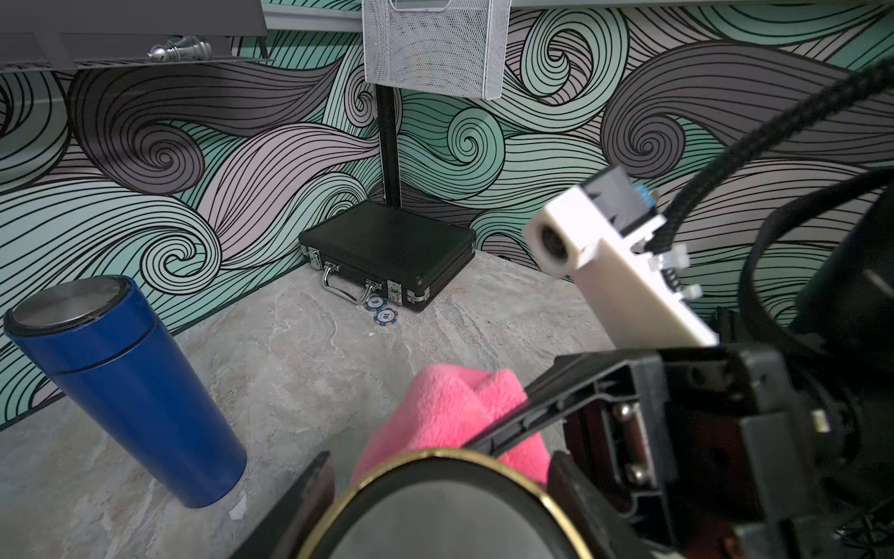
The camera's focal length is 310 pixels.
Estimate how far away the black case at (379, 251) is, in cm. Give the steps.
True size ≈ 30.9 cm
Opposite edges: (306, 230), (455, 274)
Apparent size = √((455 − 306)² + (274 − 230)²) = 155 px
Distance from the camera = focal length × true size ÷ apparent size = 310 × 30.9 ÷ 155 = 61.8 cm
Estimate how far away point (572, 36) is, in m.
0.492
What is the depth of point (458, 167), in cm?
71.5
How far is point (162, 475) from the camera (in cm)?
27.4
